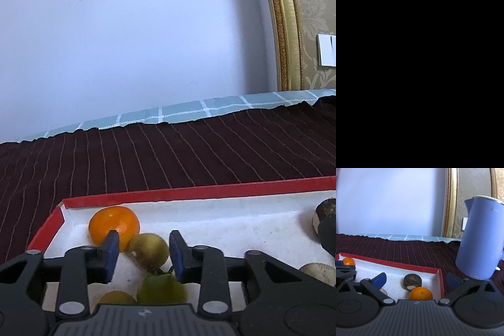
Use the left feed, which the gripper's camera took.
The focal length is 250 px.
Prompt: Please work out how wide the olive-brown fruit at (149, 249) is. Tell me briefly.
Response: 1.2 in or so.

Prompt: depth of the green fruit at (162, 288)
Tell me briefly.
Response: It's 5.5 in away.

Prompt: Between the green fruit at (162, 288) and the red-rimmed white tray at (212, 193), what's the distance? Tell me briefly.
Response: ~3.8 in

